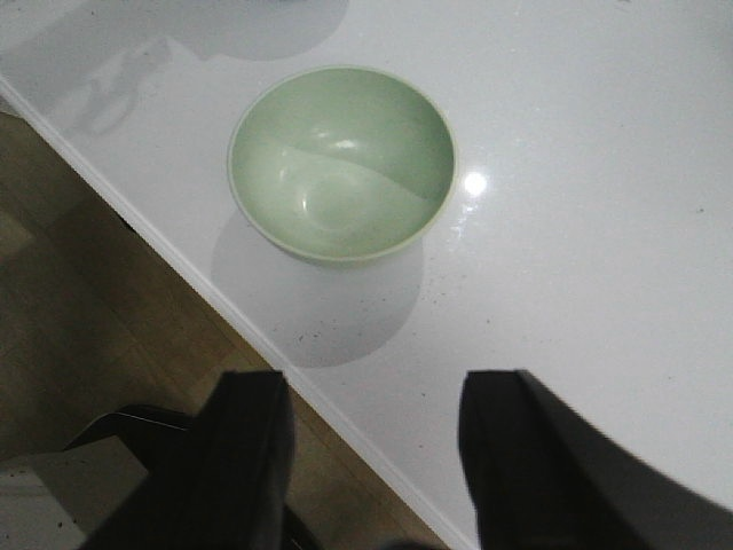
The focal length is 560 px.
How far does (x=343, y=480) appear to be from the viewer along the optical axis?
1.038 m

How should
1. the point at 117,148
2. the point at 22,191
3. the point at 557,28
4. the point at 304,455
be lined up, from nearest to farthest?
the point at 117,148 → the point at 557,28 → the point at 304,455 → the point at 22,191

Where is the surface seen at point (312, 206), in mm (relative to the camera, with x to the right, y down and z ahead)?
(-33, -36, 364)

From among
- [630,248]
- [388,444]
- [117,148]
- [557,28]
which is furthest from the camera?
[557,28]

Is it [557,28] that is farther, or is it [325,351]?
[557,28]

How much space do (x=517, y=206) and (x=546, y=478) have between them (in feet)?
1.046

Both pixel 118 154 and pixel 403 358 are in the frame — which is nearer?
pixel 403 358

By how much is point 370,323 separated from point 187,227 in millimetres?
137

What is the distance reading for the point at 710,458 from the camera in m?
0.320

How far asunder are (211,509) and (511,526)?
0.039 meters

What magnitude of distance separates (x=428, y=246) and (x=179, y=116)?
0.203 metres

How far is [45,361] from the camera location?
3.701ft

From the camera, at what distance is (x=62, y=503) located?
2.133 feet

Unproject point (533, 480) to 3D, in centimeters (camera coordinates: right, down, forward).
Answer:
(2.4, 3.1, 8.0)

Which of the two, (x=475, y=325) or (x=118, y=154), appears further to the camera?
(x=118, y=154)

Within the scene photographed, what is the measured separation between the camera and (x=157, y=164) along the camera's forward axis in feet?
1.285

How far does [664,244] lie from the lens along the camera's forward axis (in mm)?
373

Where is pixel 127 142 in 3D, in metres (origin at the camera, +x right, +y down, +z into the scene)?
(-0.165, -0.084, 0.398)

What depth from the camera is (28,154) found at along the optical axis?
1306mm

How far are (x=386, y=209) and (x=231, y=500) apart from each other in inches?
11.66

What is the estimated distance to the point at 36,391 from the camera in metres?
1.106

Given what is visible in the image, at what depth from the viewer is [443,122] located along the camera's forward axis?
0.327m

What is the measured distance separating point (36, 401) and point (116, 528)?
1213 mm
